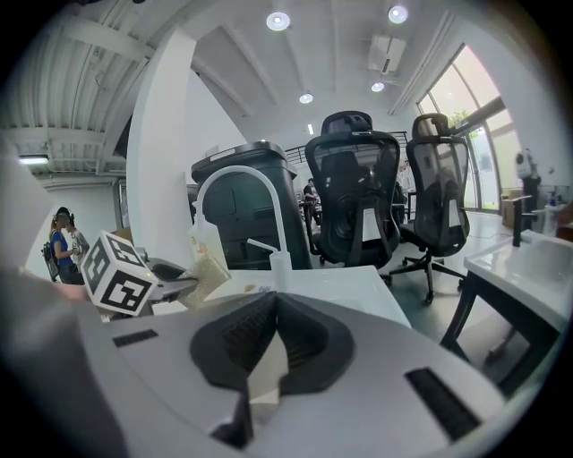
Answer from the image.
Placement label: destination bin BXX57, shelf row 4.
**Range to the spot at (353, 165)? (in cm) Format: JSON**
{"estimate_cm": 58.2}

**If I'm looking through this camera, how far away is the spot at (166, 265)? (in cm) Format: JSON**
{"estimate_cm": 22.0}

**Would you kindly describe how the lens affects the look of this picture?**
The view is a wide fisheye one, with curved distortion and dark corners.

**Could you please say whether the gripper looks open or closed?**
The gripper looks closed or nearly closed, with its dark fingers close together.

**What is the distance between the camera and the spot at pixel (208, 269)? (in cm) Format: JSON**
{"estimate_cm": 26.0}

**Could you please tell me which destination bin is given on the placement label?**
Bin BXX57

**Can you tell if the spot at (403, 252) is more than 300 centimetres away from the camera? Format: JSON**
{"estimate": false}

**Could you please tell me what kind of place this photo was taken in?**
A bright indoor office or workshop

